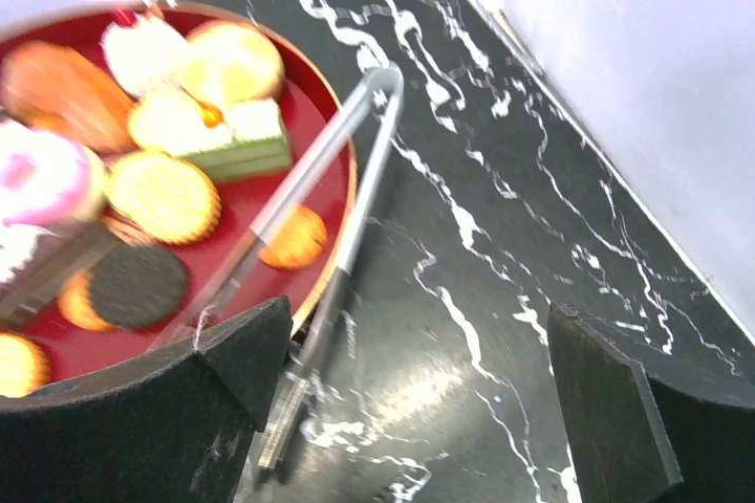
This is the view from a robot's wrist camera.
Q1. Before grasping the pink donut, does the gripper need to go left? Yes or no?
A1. Yes

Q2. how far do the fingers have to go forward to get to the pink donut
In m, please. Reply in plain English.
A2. The remaining forward travel before the fingers are even with the pink donut is 0.121 metres.

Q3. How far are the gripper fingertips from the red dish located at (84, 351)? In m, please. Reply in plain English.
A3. The red dish is located 0.217 metres from the end effector's fingertips.

